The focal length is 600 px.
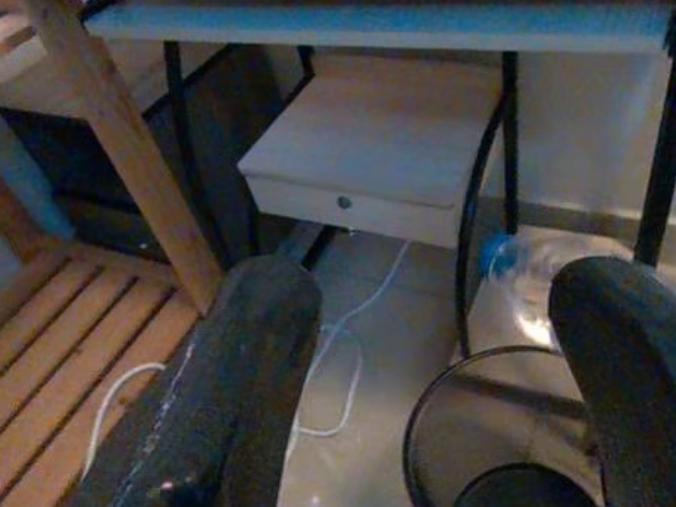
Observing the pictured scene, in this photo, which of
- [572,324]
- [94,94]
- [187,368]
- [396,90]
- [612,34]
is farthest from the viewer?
[396,90]

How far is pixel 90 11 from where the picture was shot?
23.67 inches

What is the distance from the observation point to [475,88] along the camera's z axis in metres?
0.849

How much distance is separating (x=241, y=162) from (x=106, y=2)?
0.284m

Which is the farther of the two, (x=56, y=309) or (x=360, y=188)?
(x=56, y=309)

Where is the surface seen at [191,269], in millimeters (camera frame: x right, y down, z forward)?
(-208, 23, 880)

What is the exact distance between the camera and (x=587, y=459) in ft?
2.595

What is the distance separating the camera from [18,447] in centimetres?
84.5

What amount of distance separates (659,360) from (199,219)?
2.722 feet

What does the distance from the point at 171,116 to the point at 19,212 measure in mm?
450

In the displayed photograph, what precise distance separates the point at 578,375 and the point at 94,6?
63.4cm

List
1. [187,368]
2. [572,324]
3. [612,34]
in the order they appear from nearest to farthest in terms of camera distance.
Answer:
[187,368]
[572,324]
[612,34]

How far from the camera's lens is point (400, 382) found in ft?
3.041

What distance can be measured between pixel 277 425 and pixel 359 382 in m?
0.880

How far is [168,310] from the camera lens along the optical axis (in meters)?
0.958

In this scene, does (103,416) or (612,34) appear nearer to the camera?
(612,34)

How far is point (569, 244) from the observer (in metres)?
0.945

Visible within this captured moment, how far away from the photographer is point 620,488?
3.12 inches

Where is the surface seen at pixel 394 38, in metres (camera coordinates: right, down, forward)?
(0.042, -0.158, 0.437)

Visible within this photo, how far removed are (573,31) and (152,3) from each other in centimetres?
40.3

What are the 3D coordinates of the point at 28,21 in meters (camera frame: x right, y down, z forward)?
(-0.328, -0.247, 0.657)

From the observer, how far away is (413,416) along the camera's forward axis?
64.7cm

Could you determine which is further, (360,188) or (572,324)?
(360,188)
